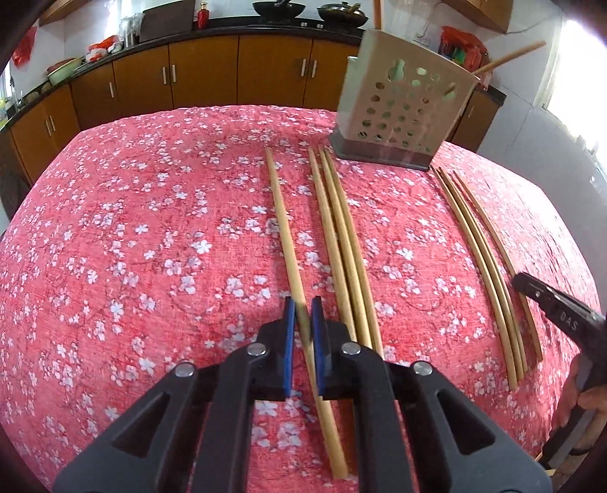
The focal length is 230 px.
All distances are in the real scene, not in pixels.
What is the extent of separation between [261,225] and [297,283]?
0.053 metres

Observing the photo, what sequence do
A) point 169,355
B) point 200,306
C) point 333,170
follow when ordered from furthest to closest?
point 333,170
point 200,306
point 169,355

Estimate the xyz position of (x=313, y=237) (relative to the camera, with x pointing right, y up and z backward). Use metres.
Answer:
(0.008, 0.007, -0.163)

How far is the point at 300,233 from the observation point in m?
0.164

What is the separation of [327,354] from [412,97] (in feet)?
0.750

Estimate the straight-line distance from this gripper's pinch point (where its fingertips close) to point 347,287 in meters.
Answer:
0.032

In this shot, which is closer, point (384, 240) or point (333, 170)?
point (384, 240)

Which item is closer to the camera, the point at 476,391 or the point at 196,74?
the point at 476,391

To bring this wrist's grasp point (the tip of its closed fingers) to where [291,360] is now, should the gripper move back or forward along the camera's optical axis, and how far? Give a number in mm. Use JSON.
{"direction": "back", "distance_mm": 53}

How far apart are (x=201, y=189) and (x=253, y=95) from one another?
120.7cm

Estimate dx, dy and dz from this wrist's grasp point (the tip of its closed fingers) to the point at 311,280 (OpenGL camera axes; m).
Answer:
(0.006, 0.014, -0.013)

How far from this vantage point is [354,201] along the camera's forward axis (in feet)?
0.638

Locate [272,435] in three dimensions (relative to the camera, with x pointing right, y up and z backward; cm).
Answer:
(-1.5, -9.2, -8.6)

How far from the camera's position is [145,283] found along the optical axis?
0.402ft

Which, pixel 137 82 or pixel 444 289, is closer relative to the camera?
pixel 444 289

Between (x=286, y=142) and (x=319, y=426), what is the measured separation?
253mm

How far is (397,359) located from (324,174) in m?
0.165

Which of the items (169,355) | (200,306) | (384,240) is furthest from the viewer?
(384,240)

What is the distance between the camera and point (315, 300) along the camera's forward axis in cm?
11.7

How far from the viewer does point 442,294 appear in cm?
14.9

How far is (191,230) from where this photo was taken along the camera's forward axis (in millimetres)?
152

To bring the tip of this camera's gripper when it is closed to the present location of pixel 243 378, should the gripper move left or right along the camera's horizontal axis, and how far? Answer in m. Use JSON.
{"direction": "left", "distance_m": 0.018}

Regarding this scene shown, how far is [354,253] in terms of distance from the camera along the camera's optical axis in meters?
0.155

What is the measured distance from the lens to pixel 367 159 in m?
0.236

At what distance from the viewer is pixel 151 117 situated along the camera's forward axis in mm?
260

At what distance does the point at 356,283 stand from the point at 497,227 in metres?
0.232

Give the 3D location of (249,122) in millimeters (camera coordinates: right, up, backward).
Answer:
(-67, 158, -260)
